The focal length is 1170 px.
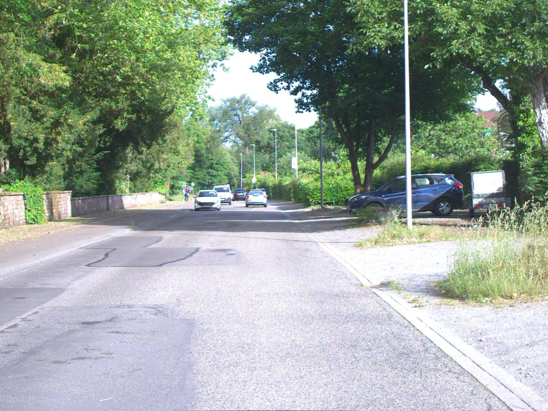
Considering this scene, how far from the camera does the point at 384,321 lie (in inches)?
511

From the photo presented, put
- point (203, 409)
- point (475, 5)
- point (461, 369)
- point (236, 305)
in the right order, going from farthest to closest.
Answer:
point (475, 5), point (236, 305), point (461, 369), point (203, 409)

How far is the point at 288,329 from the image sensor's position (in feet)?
40.2

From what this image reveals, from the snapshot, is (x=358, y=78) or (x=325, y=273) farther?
(x=358, y=78)

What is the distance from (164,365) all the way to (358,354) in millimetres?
1783

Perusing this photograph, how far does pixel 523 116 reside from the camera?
4330 cm

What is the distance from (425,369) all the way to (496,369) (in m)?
0.60

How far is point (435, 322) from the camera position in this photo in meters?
13.0

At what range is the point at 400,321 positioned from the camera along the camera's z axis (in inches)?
512

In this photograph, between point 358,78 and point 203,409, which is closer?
point 203,409

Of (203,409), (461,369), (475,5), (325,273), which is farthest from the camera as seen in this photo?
(475,5)

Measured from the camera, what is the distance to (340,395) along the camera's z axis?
851 centimetres

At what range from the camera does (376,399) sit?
831 cm

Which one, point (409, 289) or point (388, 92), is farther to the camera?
point (388, 92)

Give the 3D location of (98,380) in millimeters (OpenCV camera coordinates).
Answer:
(-1354, 1337, 9048)

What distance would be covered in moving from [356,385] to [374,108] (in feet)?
150

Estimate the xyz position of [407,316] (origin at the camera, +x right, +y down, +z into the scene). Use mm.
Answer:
(1515, 1262, 13376)

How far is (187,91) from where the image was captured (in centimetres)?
7892

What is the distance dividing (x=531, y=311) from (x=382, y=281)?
18.5 ft

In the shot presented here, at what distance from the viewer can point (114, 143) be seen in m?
67.5

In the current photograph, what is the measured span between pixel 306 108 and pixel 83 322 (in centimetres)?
4599

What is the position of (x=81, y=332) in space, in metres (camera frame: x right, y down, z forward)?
(-1.94, 1.27, 11.84)

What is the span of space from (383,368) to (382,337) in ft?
6.23
